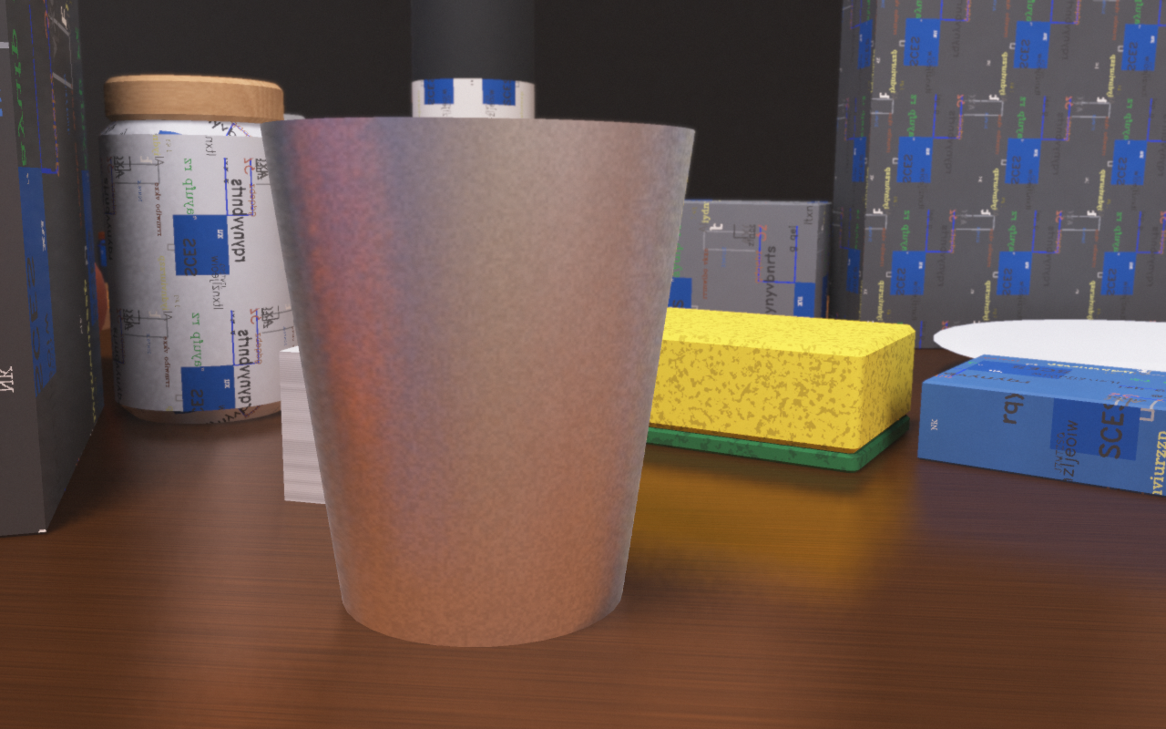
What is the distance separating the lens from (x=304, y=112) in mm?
3837

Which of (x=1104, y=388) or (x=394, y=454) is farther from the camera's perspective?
(x=1104, y=388)

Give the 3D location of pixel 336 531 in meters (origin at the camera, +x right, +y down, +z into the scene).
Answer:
(-0.050, 0.034, 0.217)

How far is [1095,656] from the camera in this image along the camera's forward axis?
0.206 m

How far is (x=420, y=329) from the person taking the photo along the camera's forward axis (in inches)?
7.44

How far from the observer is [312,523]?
11.03 inches

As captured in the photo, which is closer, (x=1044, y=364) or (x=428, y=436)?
(x=428, y=436)

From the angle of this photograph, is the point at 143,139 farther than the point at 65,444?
Yes

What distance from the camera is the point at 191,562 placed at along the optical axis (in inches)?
9.87

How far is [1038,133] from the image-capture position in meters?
0.572

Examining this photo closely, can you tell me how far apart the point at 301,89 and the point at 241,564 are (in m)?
3.824

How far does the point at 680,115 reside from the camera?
15.050 ft

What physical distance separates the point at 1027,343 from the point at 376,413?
0.423 meters

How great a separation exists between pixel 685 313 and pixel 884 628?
0.694 ft

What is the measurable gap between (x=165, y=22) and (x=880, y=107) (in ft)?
11.583

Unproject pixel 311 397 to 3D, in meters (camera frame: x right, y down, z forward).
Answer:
(-0.054, 0.007, 0.212)

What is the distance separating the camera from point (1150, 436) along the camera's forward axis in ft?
1.019

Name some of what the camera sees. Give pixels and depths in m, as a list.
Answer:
- cup (478, 357): 0.190 m
- sponge (782, 387): 0.340 m
